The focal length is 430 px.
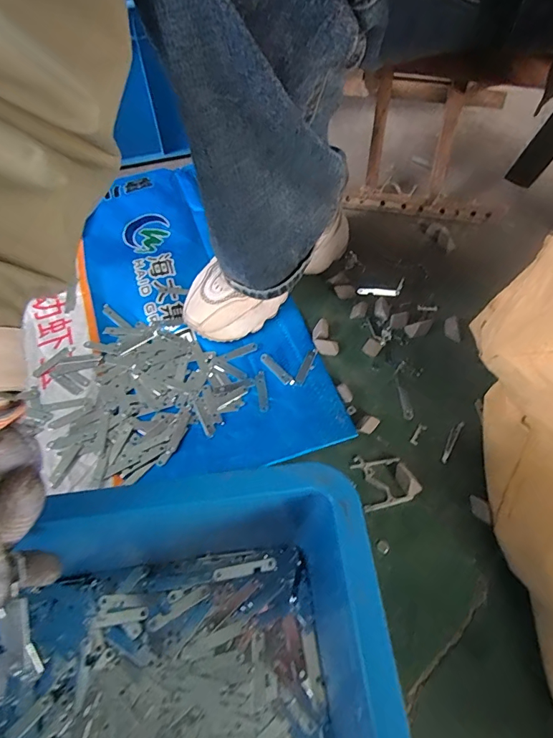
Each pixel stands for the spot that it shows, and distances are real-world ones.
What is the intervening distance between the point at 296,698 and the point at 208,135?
0.405 meters

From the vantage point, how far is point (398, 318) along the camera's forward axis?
541mm

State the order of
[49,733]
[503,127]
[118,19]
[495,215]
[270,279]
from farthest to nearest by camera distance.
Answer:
[503,127] → [495,215] → [270,279] → [49,733] → [118,19]

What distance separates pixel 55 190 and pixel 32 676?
357 millimetres

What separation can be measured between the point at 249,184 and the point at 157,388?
0.267m

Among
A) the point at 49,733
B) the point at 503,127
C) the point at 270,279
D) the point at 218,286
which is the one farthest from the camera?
the point at 503,127

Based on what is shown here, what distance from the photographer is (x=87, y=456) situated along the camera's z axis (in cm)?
46.2

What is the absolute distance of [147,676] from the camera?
33.1 centimetres

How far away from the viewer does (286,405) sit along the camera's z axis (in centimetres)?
48.4

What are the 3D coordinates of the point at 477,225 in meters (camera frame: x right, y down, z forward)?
(0.298, -0.213, 0.633)

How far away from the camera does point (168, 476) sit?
0.446m

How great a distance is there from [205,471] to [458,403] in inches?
11.81

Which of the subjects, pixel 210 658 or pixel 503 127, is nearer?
pixel 210 658

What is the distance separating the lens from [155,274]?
1.892 ft

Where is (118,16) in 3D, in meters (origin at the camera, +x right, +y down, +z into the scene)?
(-0.076, -0.170, 0.206)

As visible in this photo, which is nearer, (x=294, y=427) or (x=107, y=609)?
(x=107, y=609)

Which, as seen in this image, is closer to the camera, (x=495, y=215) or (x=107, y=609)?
(x=107, y=609)

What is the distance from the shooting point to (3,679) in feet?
1.092

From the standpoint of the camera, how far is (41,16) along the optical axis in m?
0.193

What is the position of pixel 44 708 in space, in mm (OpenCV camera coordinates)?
(-175, 256, 322)

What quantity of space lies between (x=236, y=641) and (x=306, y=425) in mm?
209

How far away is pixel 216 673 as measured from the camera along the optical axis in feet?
1.088

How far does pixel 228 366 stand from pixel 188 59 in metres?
0.331
